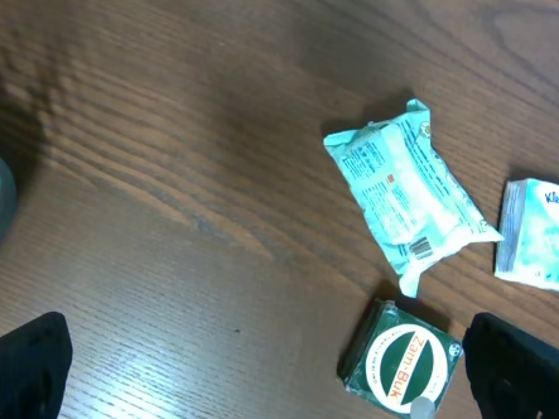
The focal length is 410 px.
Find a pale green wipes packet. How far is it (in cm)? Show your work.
Position in the image: (425, 221)
Edge pixels: (371, 124), (446, 255)
Apparent size = sqrt((446 - 371)**2 + (255 - 124)**2) = 151 px
True size ~ 10.1 cm
Distance = focal length * true size / apparent size = 410 * 10.1 / 151 = 27.4 cm
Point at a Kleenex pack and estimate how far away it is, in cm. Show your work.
Position in the image: (545, 208)
Edge pixels: (537, 286), (550, 183)
Apparent size = sqrt((550 - 537)**2 + (286 - 183)**2) = 104 px
True size ~ 7.4 cm
Distance = focal length * true size / apparent size = 410 * 7.4 / 104 = 29.2 cm
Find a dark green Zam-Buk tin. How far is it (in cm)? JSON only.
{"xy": [400, 361], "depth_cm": 26.8}
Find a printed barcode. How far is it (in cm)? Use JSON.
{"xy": [419, 247], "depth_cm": 27.3}
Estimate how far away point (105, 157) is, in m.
0.293
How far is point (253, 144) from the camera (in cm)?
30.4
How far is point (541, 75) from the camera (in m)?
0.336
